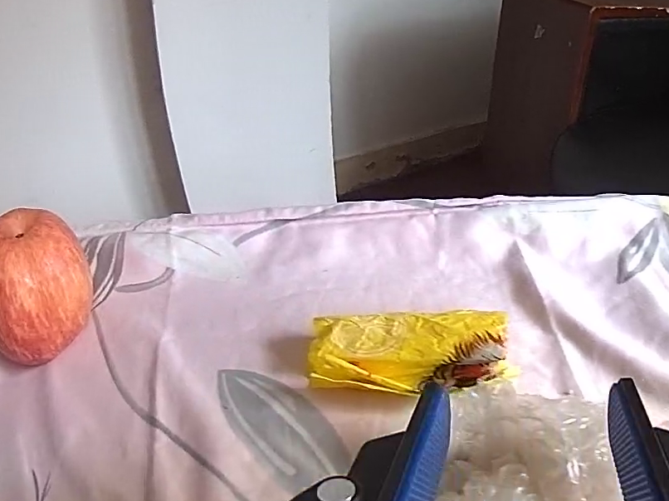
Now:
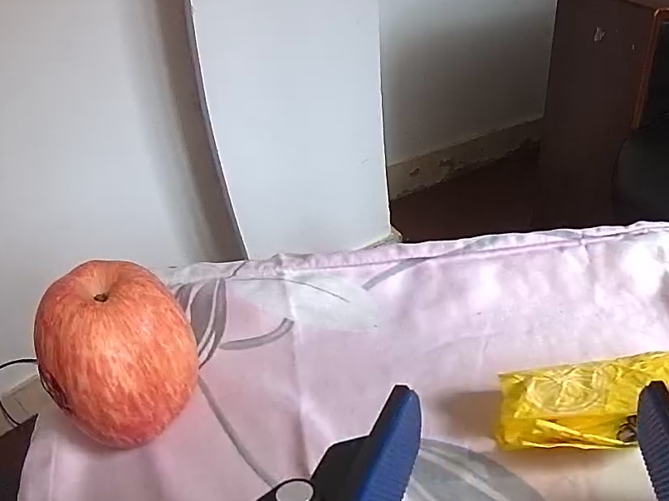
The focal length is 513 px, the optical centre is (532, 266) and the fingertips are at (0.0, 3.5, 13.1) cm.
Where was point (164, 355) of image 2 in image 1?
[59, 284]
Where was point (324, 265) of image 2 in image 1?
[205, 223]
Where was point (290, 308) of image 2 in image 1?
[172, 259]
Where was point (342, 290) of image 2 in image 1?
[215, 245]
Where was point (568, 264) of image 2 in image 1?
[415, 230]
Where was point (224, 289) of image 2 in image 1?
[123, 241]
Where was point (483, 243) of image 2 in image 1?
[339, 209]
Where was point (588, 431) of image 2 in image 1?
[381, 374]
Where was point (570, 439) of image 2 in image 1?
[360, 379]
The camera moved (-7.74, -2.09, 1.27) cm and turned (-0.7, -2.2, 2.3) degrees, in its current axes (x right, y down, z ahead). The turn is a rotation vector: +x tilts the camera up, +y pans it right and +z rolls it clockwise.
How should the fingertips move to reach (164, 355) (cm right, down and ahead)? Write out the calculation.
Same point in image 1: (59, 284)
Lens distortion: too large to triangulate
Estimated depth ~ 17.1 cm
Right of the camera ~ -15.3 cm
Down from the camera ~ 3.7 cm
From the fingertips = (right, down, depth) - fingertips = (-15.3, 3.7, 17.1) - (0.0, 3.5, 13.1) = (-15.3, 0.2, 4.0) cm
Between the fingers? no
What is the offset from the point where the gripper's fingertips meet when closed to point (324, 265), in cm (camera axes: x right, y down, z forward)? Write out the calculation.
Same point in image 1: (205, 223)
Lens distortion: too large to triangulate
Estimated depth ~ 25.7 cm
Right of the camera ~ -11.0 cm
Down from the camera ~ -0.1 cm
From the fingertips = (right, down, depth) - fingertips = (-11.0, -0.1, 25.7) - (0.0, 3.5, 13.1) = (-11.0, -3.6, 12.6) cm
Between the fingers? no
